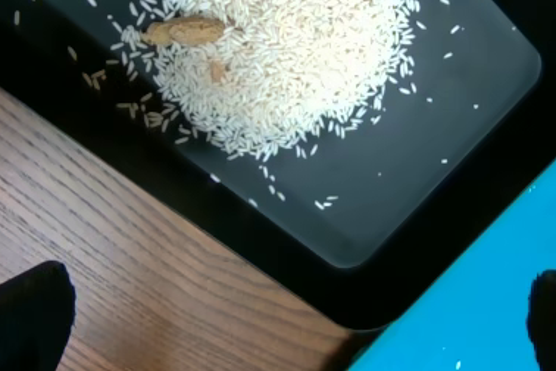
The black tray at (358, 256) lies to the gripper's right.
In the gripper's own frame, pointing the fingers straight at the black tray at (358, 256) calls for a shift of 1.3 in right and 4.8 in down.
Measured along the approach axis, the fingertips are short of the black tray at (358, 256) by 5.6 in.
